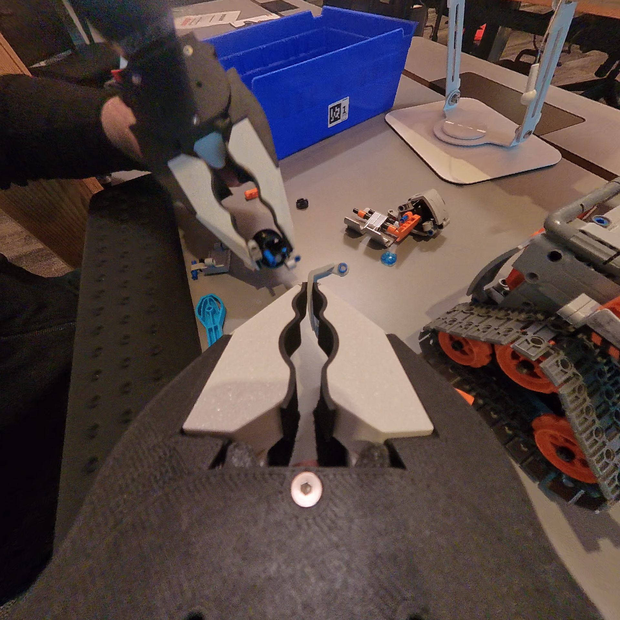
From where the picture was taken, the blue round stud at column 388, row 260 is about 26.5 centimetres away.
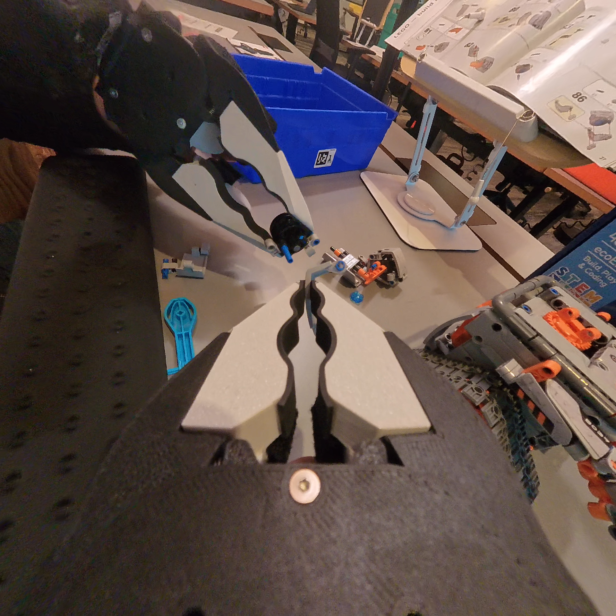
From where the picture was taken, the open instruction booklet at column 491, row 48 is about 31.8 centimetres away.
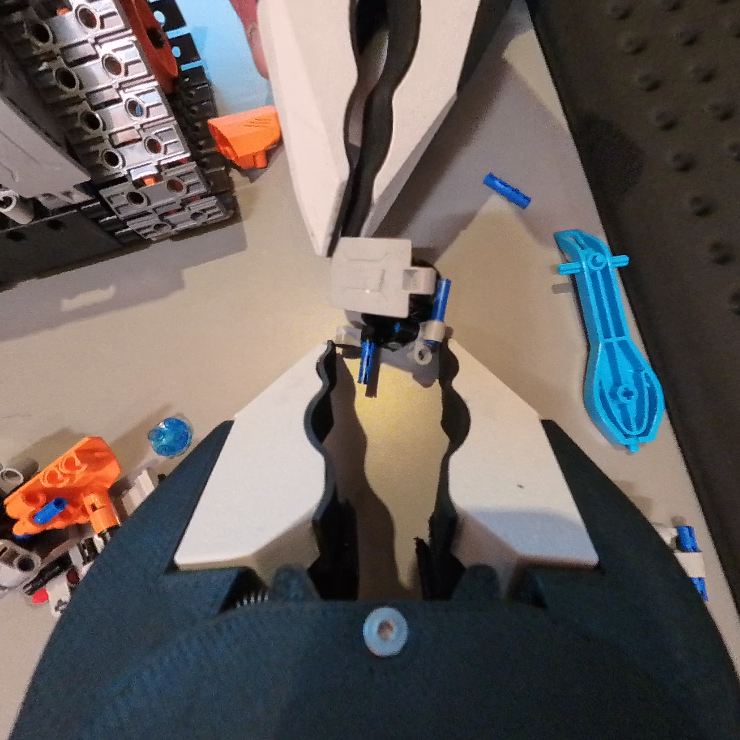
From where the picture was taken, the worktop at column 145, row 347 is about 17.1 centimetres away.
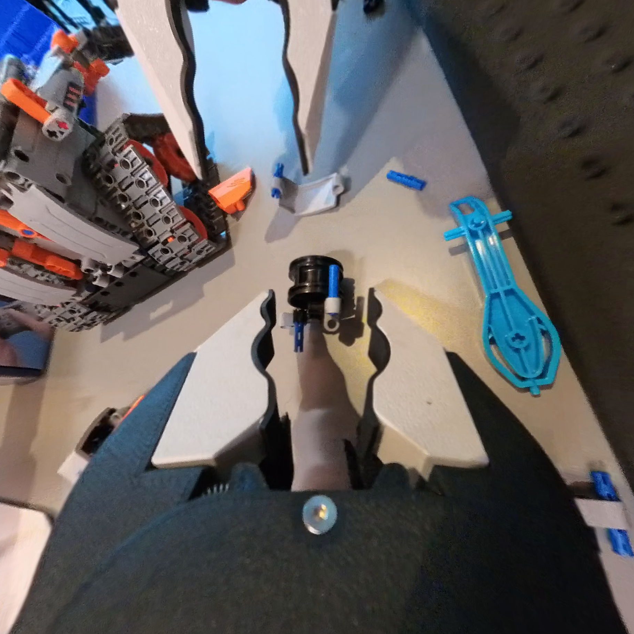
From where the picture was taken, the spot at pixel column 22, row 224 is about 15.0 centimetres away.
